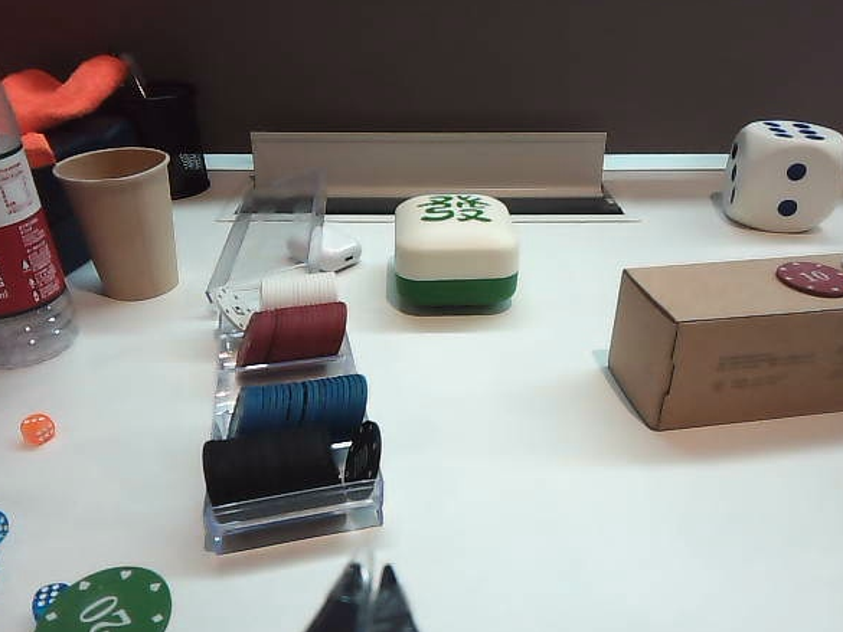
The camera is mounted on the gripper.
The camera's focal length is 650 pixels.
The lateral correction needed for the paper cup is to the left.
Projected onto the approach axis, the distance from the fingertips to the paper cup comes to 357 mm.
The forward offset of the bottle from the gripper's fingertips along the gripper's axis is 278 mm.
The distance from the fingertips to the red chip is 342 mm.
To grasp the bottle, the jaws have to slide left.
